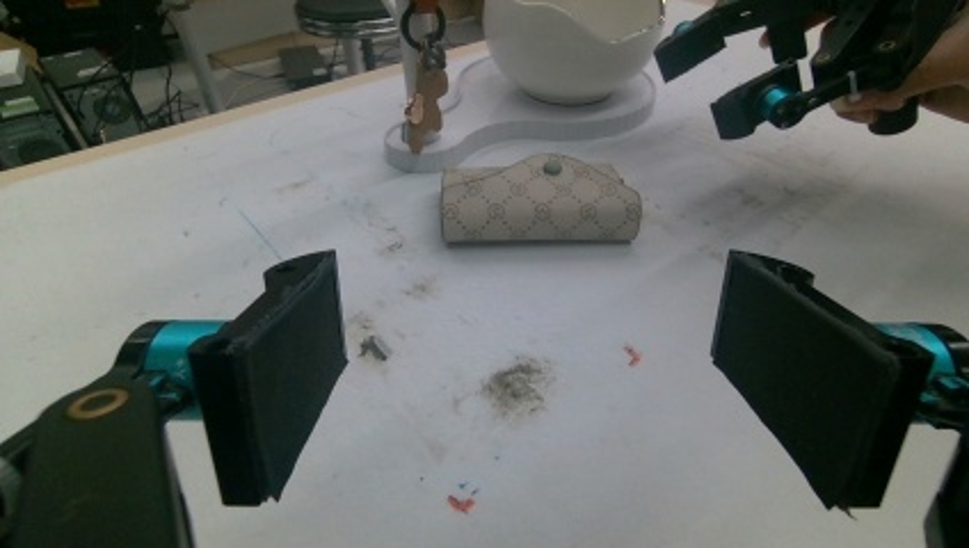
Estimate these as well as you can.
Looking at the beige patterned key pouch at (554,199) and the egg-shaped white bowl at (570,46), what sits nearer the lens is the beige patterned key pouch.
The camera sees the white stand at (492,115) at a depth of 376 millimetres.
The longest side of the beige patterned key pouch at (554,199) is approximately 105 millimetres.
